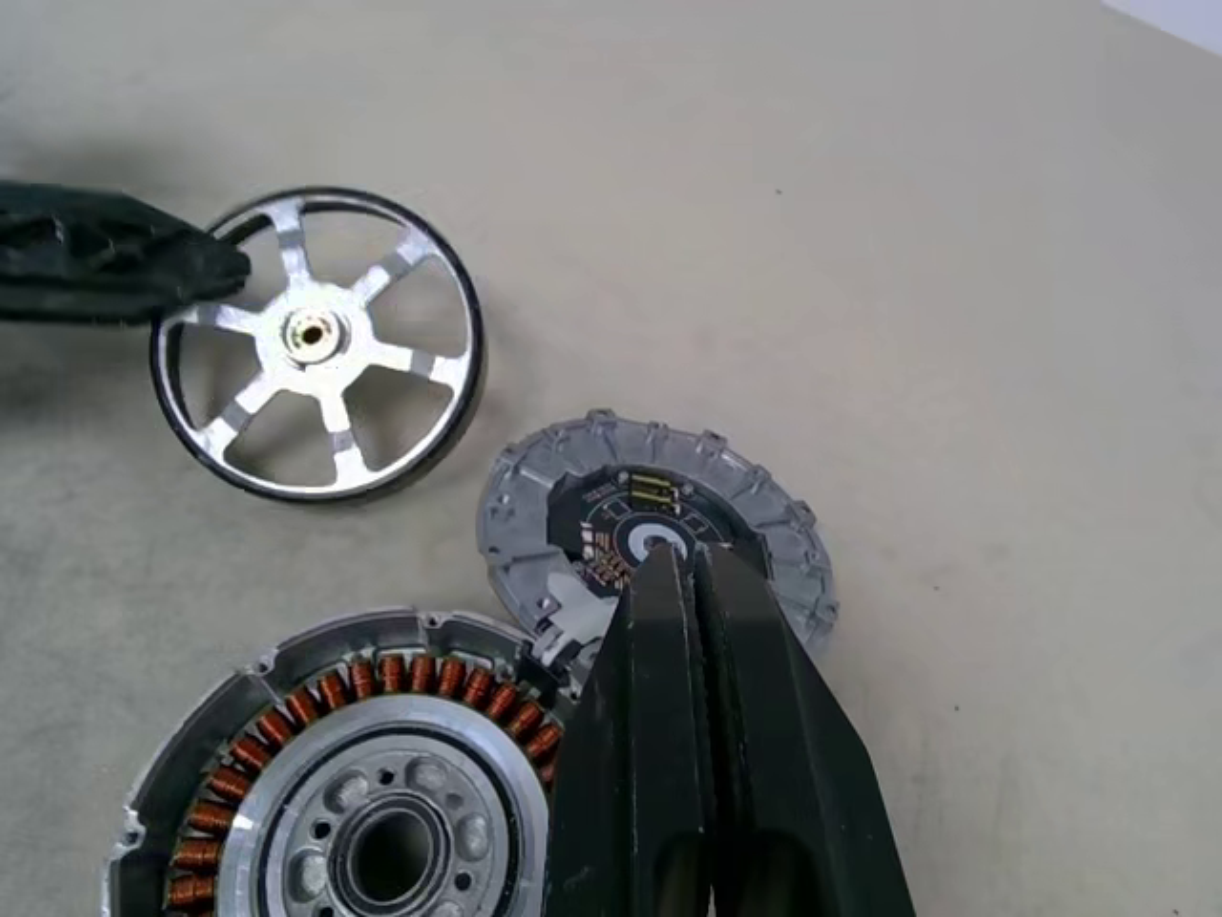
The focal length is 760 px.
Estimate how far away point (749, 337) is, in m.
0.26
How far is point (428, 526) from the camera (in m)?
0.20
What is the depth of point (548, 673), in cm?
15.4
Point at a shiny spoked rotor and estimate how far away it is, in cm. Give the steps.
Location: (316, 342)
Edge pixels: (151, 344), (484, 344)
Span in the image = 484 − 151 = 333 px
True span ≈ 8.5 cm
Distance = focal length × true span ÷ span in the image = 760 × 8.5 ÷ 333 = 19.4 cm
